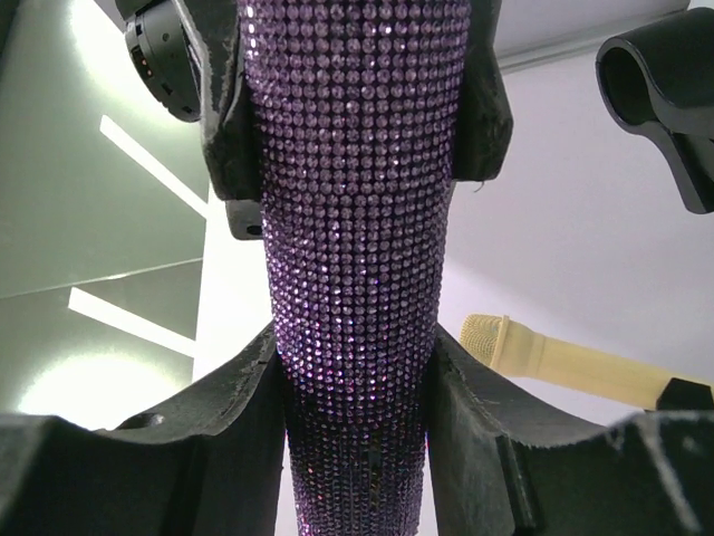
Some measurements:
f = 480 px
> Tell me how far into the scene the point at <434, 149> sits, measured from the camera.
Looks like 8.3 cm.
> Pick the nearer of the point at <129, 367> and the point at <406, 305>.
The point at <406, 305> is closer.
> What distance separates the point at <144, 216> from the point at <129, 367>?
Around 35.8 cm.
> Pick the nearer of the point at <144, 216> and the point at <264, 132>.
I'd say the point at <264, 132>.
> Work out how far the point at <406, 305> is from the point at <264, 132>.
It's about 4.3 cm.
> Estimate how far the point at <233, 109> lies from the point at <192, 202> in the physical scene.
Around 107.3 cm.
